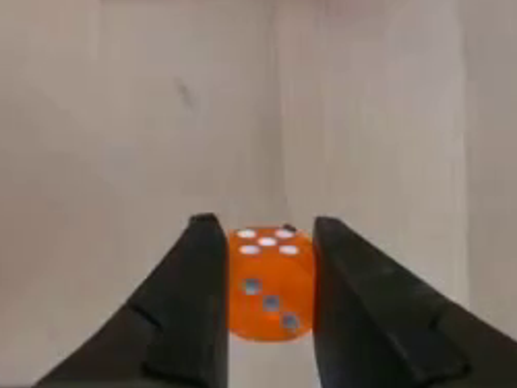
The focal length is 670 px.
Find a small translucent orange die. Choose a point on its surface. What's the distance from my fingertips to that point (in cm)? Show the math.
Where the fingertips would meet: at (274, 247), depth: about 10.9 cm
Small translucent orange die: at (269, 302), depth: about 9.6 cm
Ahead = object depth - fingertip depth = 9.6 - 10.9 = -1.3 cm
Right of the fingertips: about -0.2 cm
Down from the fingertips: about 0.6 cm
Straight-line distance = sqrt(ahead^2 + right^2 + down^2) = sqrt((-1.3)^2 + (-0.2)^2 + 0.6^2) = 1.4 cm
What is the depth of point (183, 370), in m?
0.061
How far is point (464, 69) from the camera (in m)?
0.172
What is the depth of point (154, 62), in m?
0.183
